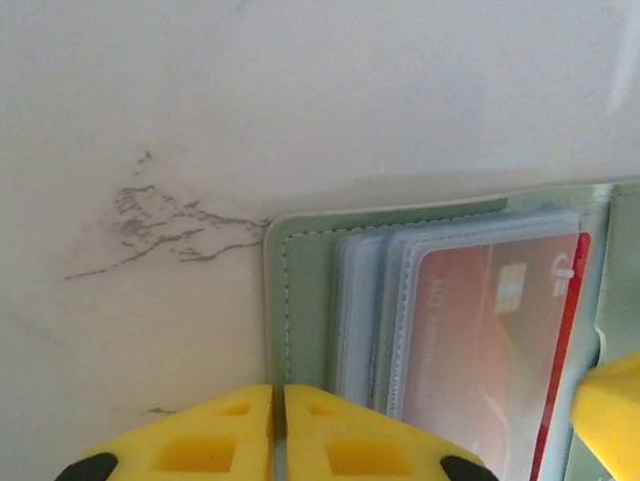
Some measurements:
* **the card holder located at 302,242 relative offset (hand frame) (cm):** 0.4 right, 3.5 up, 0.8 forward
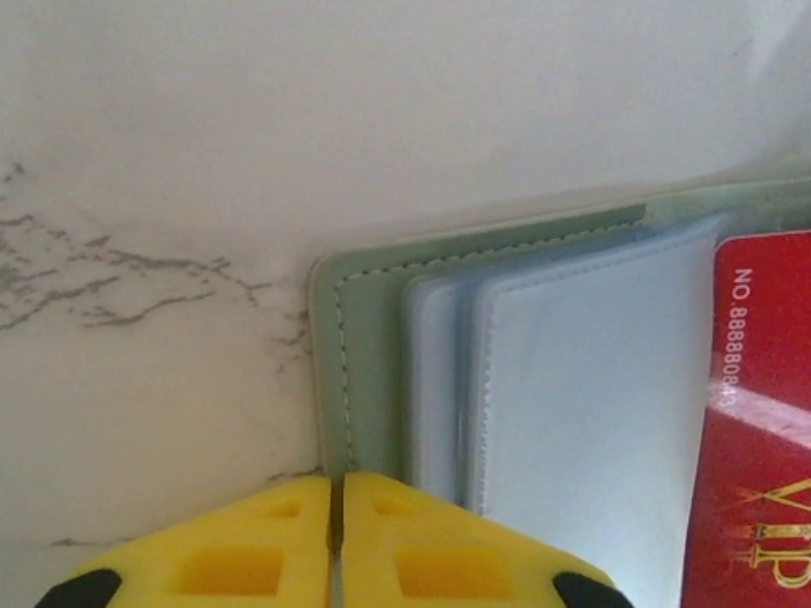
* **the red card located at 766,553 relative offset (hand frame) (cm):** 8.3 right, 2.8 down, 1.5 forward
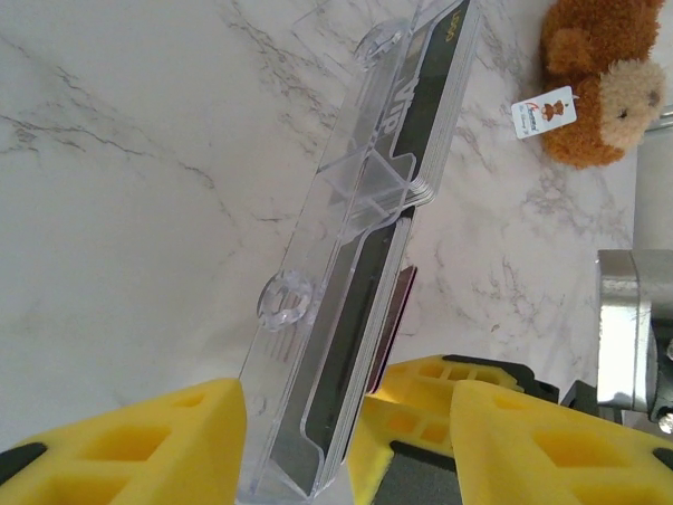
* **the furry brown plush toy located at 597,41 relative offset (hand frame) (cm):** 21.9 right, 5.7 up, 37.2 forward
